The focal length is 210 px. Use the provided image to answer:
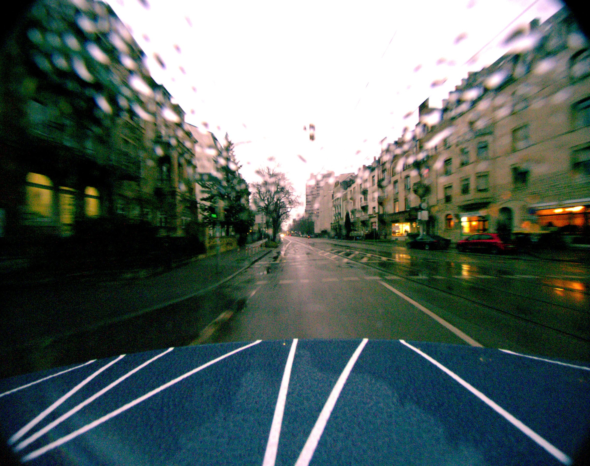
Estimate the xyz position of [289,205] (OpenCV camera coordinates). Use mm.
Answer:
(-1531, -6429, 45024)

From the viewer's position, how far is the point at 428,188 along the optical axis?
28859 millimetres

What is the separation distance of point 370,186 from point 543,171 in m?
32.1

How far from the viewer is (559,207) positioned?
1565 centimetres

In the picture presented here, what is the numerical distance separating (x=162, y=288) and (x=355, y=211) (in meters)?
54.4

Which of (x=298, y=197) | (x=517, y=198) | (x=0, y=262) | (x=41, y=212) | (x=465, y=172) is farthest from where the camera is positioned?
(x=298, y=197)

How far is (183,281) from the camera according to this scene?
7.60 meters

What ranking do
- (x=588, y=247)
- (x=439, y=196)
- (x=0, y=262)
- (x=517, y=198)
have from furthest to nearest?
(x=439, y=196) > (x=517, y=198) > (x=588, y=247) > (x=0, y=262)

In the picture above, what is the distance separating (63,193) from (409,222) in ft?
131

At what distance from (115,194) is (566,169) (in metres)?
30.2

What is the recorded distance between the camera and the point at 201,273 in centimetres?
916

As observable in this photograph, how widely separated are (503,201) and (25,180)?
108 ft

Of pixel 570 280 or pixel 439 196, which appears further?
pixel 439 196

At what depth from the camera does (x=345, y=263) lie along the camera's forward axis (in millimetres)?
11116

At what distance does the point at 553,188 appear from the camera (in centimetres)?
1604

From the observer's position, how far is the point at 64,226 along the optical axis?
34.5 feet

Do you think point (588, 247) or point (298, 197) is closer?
point (588, 247)

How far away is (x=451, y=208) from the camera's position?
25576mm

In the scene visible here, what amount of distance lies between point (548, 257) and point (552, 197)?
7.50 m

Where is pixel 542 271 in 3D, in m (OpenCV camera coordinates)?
(9.98, 1.45, 8.41)

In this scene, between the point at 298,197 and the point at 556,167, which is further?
the point at 298,197

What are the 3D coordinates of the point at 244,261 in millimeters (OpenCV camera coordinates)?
(-3177, 1613, 12741)

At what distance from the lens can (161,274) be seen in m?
8.47
